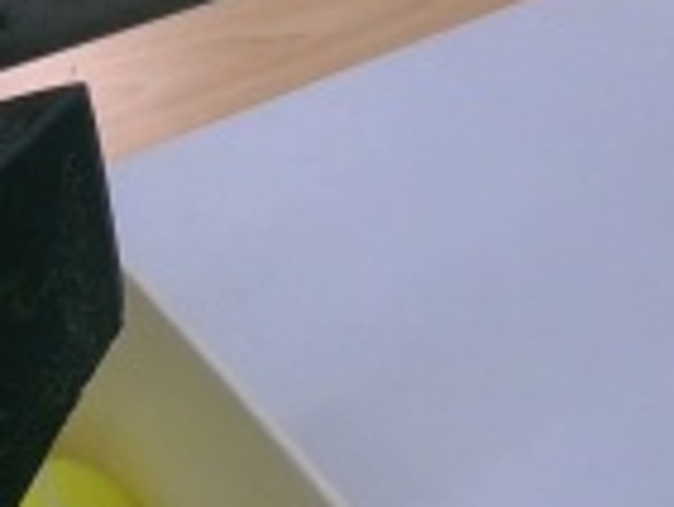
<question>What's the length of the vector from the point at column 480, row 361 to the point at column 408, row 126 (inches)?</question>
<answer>4.8in.</answer>
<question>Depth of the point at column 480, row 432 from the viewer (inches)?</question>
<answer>13.0in.</answer>
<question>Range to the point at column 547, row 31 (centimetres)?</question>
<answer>48.1cm.</answer>
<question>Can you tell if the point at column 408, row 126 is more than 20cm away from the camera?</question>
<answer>Yes.</answer>
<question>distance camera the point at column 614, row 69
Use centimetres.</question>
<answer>46.5cm.</answer>
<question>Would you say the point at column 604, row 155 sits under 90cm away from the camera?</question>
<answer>Yes.</answer>
